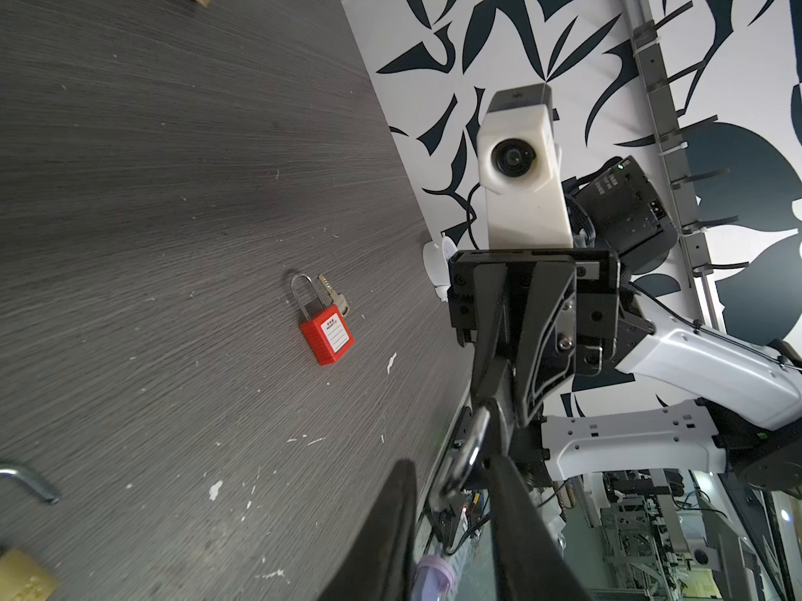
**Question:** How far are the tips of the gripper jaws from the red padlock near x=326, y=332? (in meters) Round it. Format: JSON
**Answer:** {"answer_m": 0.27}

